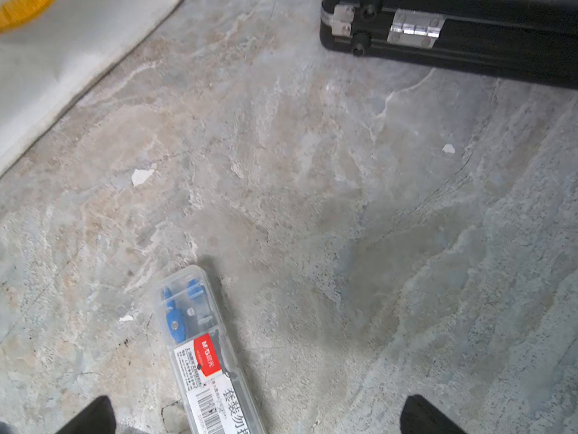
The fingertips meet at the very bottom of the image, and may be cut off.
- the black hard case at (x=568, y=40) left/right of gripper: right
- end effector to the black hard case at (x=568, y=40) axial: 15 cm
